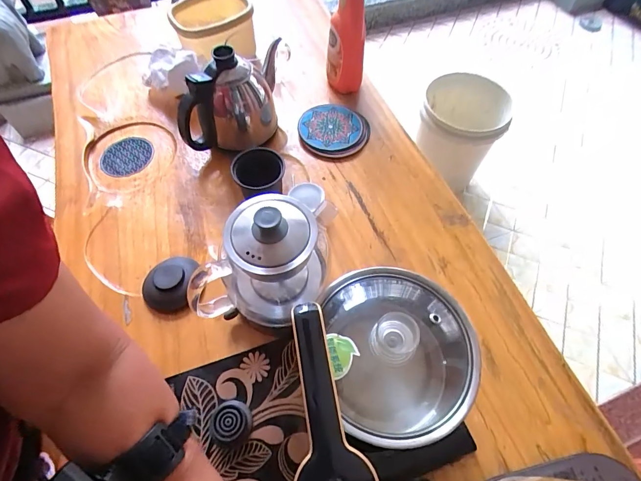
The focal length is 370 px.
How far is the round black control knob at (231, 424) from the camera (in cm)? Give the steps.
Opposite edges: (231, 399), (231, 448)
Real size ≈ 5.4 cm
Size in pixels = 448 - 399 = 49 px
Depth = focal length * real size / size in pixels = 370 * 5.4 / 49 = 40.8 cm
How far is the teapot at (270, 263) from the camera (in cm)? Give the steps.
Opposite edges: (191, 276), (326, 276)
Real size ≈ 15.3 cm
Size in pixels = 326 - 191 = 135 px
Depth = focal length * real size / size in pixels = 370 * 15.3 / 135 = 41.9 cm
